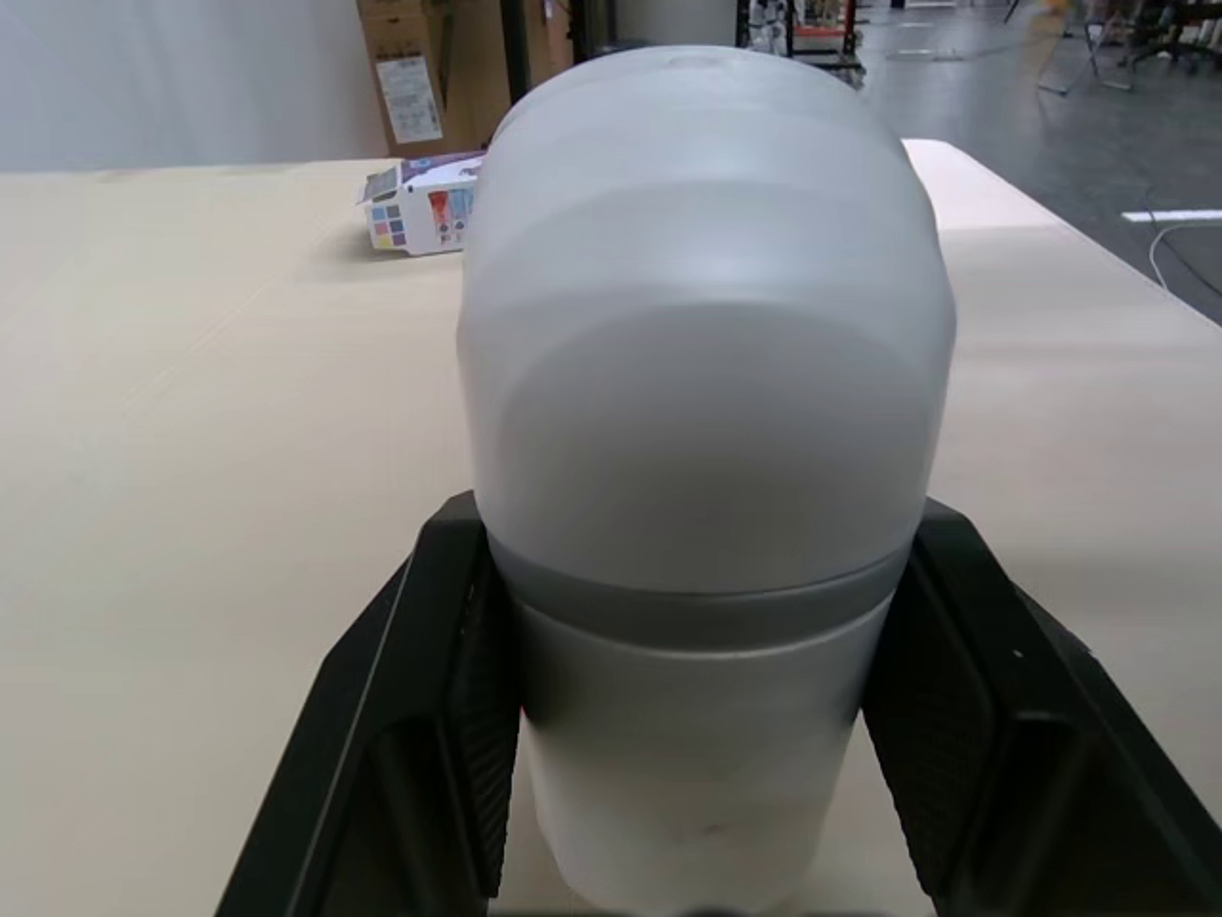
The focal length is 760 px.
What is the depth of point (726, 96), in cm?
7.1
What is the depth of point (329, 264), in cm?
38.6
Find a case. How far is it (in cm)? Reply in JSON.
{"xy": [707, 383], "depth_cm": 5.7}
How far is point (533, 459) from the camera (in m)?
0.062
